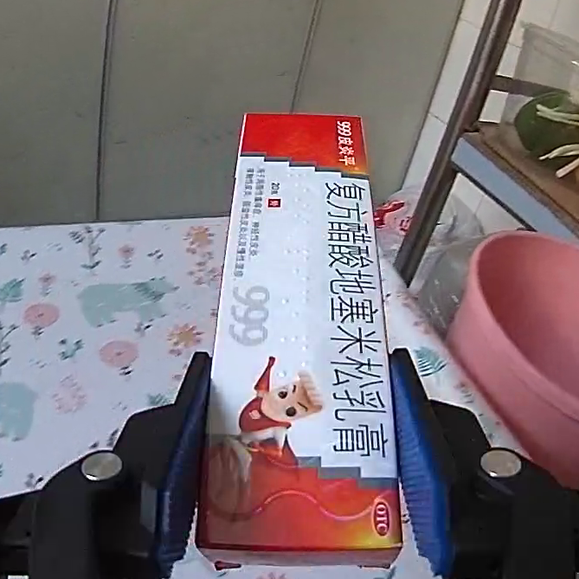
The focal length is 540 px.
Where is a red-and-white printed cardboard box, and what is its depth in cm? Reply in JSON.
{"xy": [299, 474], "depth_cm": 9.9}
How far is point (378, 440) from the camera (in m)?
0.10
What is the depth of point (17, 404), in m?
0.25
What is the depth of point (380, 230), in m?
1.06
